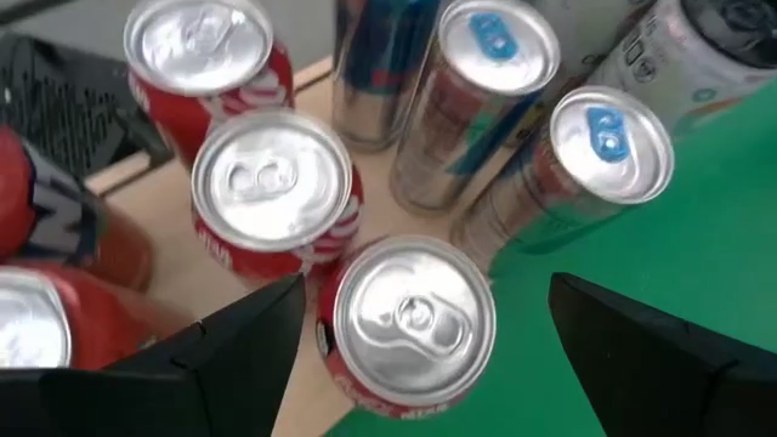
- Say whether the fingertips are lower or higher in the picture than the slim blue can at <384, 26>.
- Lower
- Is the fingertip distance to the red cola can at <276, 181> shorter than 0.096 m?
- Yes
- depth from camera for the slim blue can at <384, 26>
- 0.177 m
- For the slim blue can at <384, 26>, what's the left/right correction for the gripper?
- 0.014 m left
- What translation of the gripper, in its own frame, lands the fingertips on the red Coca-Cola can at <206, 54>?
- 0.080 m left, 0.065 m up and 0.062 m forward
